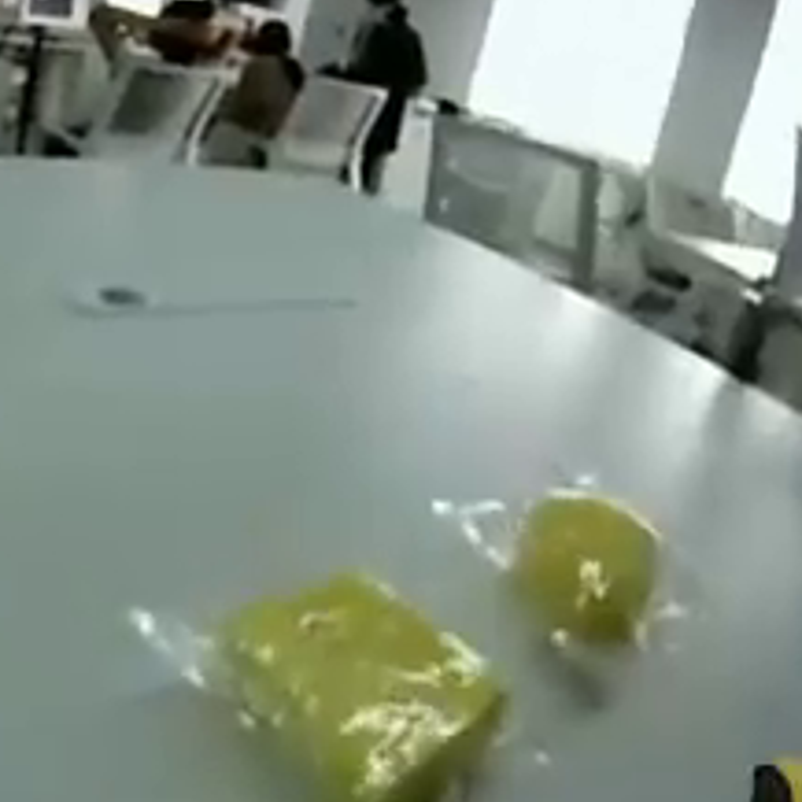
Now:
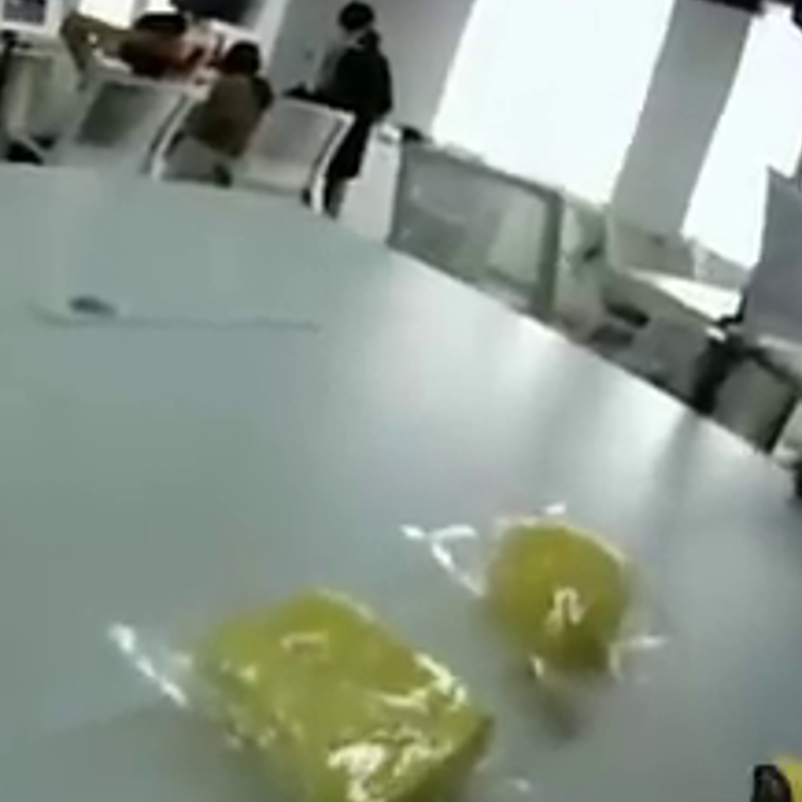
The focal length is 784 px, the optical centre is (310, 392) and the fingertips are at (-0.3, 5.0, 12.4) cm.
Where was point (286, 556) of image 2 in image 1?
[318, 536]
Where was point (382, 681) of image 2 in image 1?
[399, 658]
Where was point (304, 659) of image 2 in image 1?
[320, 637]
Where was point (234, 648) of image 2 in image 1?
[253, 628]
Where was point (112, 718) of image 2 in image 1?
[130, 701]
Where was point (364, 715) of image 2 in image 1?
[378, 691]
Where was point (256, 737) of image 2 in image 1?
[270, 716]
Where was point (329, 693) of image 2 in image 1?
[345, 670]
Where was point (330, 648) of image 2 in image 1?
[347, 626]
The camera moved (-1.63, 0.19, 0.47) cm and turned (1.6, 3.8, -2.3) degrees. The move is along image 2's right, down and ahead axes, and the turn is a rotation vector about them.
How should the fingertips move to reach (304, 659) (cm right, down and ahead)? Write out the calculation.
Match in image 1: (320, 637)
Lens distortion: small
Corrected for the turn = (320, 637) rotated by (-1.6, -3.8, 2.3) degrees = (257, 661)
Disparity in x = 257 - 304 = -47 px
Pixels from centre = 257 - 310 = -53 px
Depth = (focal length × move right - pixels from centre × move ahead) / disparity = (784 × (-1.63) - (-53) × 0.47) / (-47) = (-1277.92 - (-24.91)) / (-47) = -1253.01 / (-47) = 26.7 cm
Right of the camera ≈ -0.2 cm
Down from the camera ≈ 9.5 cm
From the fingertips = (right, down, depth) - fingertips = (-0.2, 9.5, 26.7) - (-0.3, 5.0, 12.4) = (0.1, 4.5, 14.3) cm
Between the fingers? no
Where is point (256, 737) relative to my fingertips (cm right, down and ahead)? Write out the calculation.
Match in image 1: (270, 716)
Lens distortion: large, but it has little effect on this depth
Corrected for the turn = (270, 716) rotated by (-1.6, -3.8, 2.3) degrees = (203, 741)
Disparity in x = 203 - 256 = -53 px
Pixels from centre = 203 - 310 = -107 px
Depth = (focal length × move right - pixels from centre × move ahead) / disparity = (784 × (-1.63) - (-107) × 0.47) / (-53) = (-1277.92 - (-50.29)) / (-53) = -1227.63 / (-53) = 23.2 cm
Right of the camera ≈ -1.7 cm
Down from the camera ≈ 11.0 cm
From the fingertips = (right, down, depth) - fingertips = (-1.7, 11.0, 23.2) - (-0.3, 5.0, 12.4) = (-1.4, 6.0, 10.8) cm
Between the fingers? no
